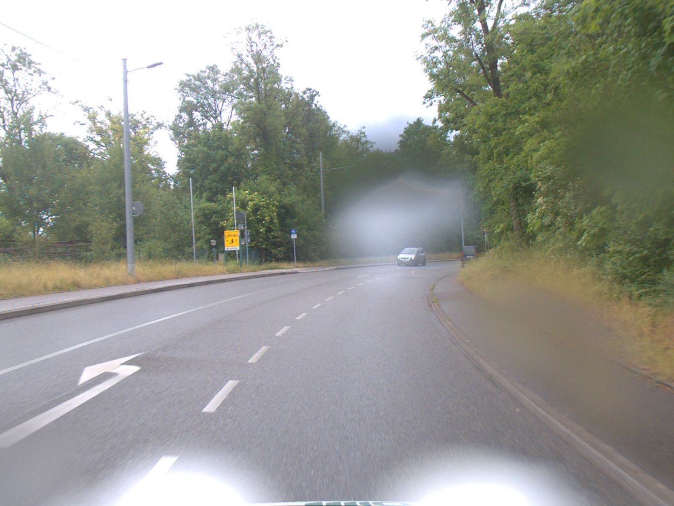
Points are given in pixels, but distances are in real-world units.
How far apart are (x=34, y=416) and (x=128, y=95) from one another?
25414mm

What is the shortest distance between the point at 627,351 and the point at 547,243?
9.31m

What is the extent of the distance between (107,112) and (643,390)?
79.9 m

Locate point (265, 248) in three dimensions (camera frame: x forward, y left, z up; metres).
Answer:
(53.73, 5.70, 0.37)

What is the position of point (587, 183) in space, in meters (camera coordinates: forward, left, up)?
(14.37, -5.25, 1.40)

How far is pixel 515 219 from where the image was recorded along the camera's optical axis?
2251cm

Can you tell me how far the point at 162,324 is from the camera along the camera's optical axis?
13.7 metres

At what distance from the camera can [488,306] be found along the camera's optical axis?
16.2 m

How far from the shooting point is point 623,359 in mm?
8086

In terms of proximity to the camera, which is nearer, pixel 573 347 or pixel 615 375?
pixel 615 375

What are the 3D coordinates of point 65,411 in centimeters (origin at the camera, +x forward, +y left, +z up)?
(631, 253, -141)

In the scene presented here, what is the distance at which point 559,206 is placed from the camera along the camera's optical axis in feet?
48.1

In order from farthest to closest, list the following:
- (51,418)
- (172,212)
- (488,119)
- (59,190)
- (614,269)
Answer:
1. (172,212)
2. (59,190)
3. (488,119)
4. (614,269)
5. (51,418)

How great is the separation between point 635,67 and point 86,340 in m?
9.25

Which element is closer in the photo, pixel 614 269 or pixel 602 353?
pixel 602 353

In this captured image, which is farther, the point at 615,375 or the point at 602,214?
the point at 602,214

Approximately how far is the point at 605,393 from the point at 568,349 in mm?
2736

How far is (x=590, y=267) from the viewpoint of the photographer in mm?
12458

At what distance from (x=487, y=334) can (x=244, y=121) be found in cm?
4965

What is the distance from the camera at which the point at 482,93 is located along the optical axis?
880 inches

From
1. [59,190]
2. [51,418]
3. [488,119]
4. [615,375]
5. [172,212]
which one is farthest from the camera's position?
[172,212]

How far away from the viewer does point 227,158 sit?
67.3 m

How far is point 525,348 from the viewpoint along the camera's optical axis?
984cm
